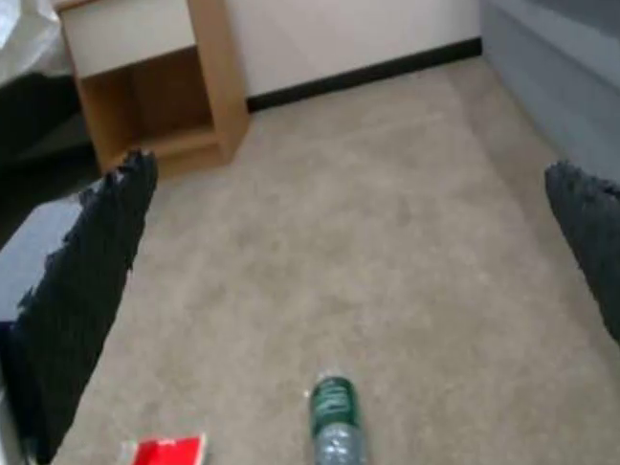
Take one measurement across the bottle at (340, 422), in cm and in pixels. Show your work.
Physical size: about 5.3 cm
Edge pixels: (310, 427), (359, 420)
Size in the image = sqrt((359 - 310)^2 + (427 - 420)^2) = 49 px
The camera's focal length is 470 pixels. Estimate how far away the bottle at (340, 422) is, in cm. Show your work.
Distance from the camera = focal length * physical size / size in the image = 470 * 5.3 / 49 = 50.8 cm
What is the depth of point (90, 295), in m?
0.082
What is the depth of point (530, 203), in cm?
82.9
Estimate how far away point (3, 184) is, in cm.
179.5
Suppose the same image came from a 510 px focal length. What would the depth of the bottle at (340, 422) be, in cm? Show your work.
Distance from the camera = focal length * physical size / size in the image = 510 * 5.3 / 49 = 55.2 cm
